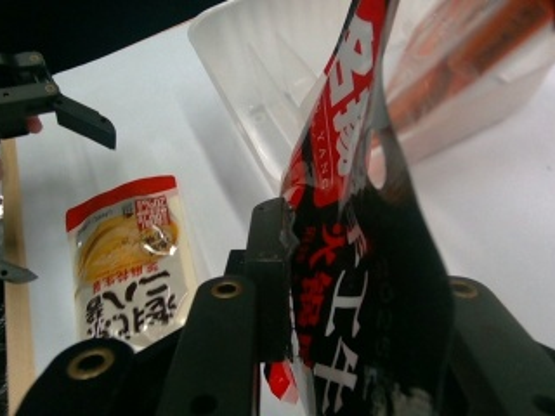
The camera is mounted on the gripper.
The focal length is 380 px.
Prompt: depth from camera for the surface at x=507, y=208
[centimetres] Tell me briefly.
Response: The camera sees the surface at x=507, y=208 at a depth of 25 centimetres.

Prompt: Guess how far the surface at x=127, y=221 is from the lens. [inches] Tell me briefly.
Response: The distance between the lens and the surface at x=127, y=221 is 11 inches.

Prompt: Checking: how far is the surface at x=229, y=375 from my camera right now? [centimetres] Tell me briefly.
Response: In camera coordinates, the surface at x=229, y=375 has a depth of 5 centimetres.

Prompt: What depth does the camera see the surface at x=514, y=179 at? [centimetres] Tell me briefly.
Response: From the viewpoint of this photo, the surface at x=514, y=179 is 26 centimetres away.

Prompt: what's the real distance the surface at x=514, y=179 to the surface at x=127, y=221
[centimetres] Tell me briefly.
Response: The distance separating the surface at x=514, y=179 and the surface at x=127, y=221 is roughly 28 centimetres.

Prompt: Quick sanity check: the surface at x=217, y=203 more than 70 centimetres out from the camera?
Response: No.

